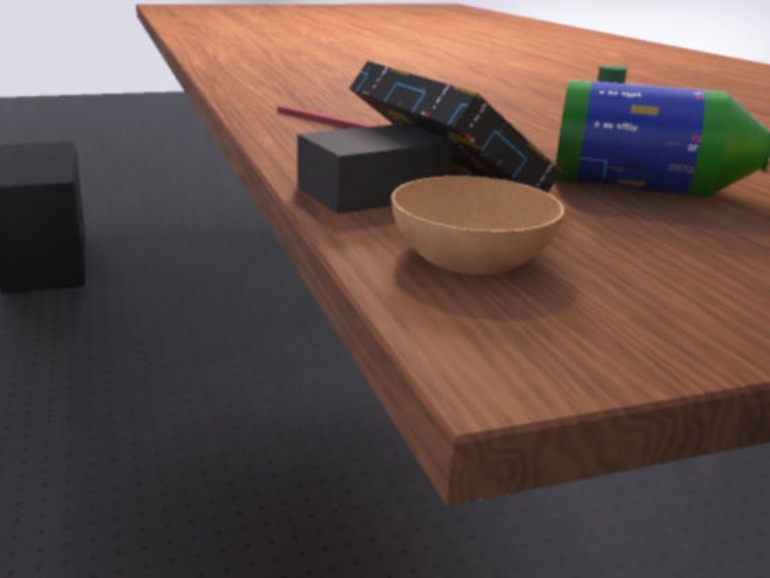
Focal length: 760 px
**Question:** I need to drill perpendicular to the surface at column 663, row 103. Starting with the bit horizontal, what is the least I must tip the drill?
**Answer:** 55 degrees.

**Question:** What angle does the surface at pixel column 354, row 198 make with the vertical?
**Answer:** 0 degrees.

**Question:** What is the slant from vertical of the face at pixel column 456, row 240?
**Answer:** 14 degrees.

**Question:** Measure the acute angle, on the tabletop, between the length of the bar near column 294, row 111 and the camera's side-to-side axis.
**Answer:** 39 degrees.

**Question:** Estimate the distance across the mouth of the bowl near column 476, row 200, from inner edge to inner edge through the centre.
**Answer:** 9 centimeters.

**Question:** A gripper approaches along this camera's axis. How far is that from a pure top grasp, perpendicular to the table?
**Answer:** 65 degrees.

